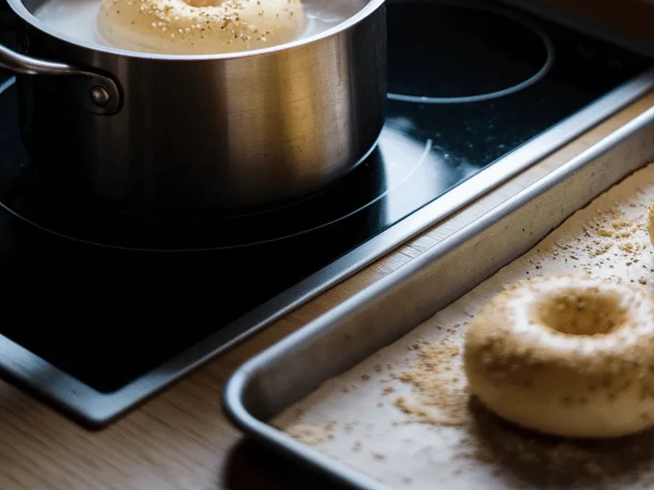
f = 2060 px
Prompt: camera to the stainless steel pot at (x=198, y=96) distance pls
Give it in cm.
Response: 95.2 centimetres.

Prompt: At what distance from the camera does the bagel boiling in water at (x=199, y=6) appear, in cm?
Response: 107.3 centimetres.

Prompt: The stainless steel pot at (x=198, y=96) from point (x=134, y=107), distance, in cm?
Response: 3.2 centimetres.

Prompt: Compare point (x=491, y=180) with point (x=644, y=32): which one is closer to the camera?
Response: Point (x=491, y=180).

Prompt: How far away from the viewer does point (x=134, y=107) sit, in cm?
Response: 96.0 centimetres.

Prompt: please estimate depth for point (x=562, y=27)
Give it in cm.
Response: 120.8 centimetres.

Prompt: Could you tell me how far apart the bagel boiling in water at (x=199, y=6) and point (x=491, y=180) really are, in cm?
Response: 17.7 centimetres.

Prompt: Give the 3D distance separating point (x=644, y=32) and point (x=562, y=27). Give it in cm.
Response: 4.9 centimetres.

